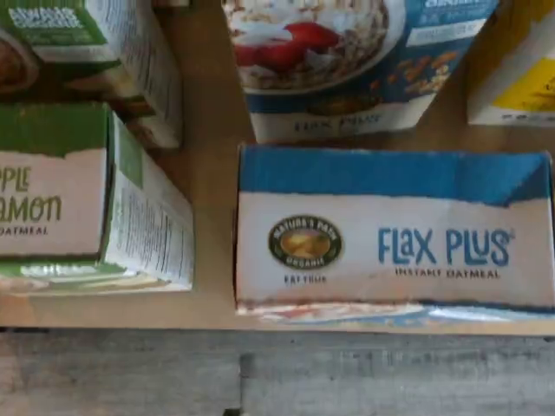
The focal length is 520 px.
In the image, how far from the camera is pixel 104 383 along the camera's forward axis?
464 millimetres

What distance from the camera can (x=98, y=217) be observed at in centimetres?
20.1

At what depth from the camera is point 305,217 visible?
0.205 m

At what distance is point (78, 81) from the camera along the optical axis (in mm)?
285

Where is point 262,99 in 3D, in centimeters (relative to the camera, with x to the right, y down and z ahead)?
(-1.4, -7.1, 31.3)

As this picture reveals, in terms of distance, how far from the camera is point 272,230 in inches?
8.00

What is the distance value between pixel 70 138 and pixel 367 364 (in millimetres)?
340

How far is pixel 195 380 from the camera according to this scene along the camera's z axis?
0.463 metres

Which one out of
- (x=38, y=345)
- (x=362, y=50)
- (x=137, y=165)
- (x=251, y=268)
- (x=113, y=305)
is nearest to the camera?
(x=251, y=268)

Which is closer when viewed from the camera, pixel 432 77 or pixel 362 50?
pixel 362 50

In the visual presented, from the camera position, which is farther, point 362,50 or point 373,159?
point 362,50

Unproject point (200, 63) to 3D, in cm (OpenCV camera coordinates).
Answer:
(-6.8, -12.5, 42.5)

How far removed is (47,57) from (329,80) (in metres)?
0.147

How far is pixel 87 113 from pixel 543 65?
0.254 metres

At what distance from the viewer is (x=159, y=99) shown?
0.341 metres

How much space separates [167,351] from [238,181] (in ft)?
1.001

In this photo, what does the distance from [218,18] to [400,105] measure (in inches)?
7.05

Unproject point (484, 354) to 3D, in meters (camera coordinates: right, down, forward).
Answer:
(0.176, 0.121, 0.464)

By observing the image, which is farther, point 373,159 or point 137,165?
point 137,165

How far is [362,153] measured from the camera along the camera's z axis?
209 millimetres

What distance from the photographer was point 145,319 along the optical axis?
394 millimetres

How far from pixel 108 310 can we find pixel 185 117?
16.0 centimetres

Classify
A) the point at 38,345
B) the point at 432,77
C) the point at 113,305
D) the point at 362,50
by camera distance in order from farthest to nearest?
1. the point at 38,345
2. the point at 113,305
3. the point at 432,77
4. the point at 362,50
